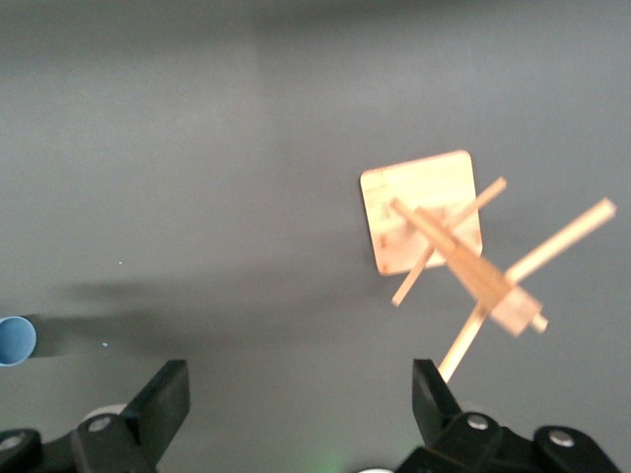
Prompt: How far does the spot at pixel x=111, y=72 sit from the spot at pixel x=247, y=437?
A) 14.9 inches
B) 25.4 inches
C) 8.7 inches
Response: B)

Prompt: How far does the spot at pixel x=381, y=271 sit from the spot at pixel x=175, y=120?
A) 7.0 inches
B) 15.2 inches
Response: B)

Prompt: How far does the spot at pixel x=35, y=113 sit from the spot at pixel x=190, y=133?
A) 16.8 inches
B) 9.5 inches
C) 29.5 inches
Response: B)

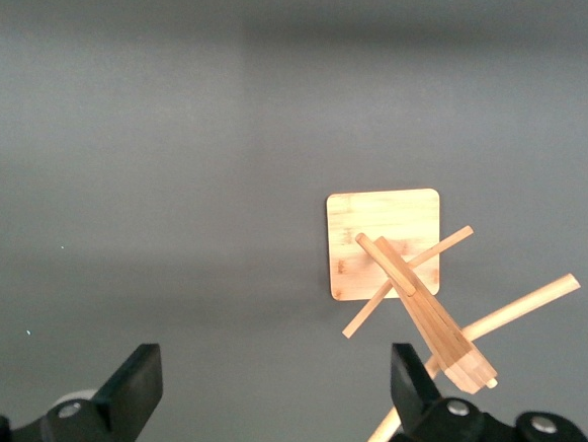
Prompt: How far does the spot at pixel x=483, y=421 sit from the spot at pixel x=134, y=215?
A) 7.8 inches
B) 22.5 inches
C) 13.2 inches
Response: B)

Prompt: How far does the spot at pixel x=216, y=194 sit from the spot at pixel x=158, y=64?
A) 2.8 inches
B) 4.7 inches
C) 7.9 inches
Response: C)

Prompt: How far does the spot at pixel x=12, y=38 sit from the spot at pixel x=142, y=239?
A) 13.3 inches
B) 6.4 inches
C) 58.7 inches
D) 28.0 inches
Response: A)

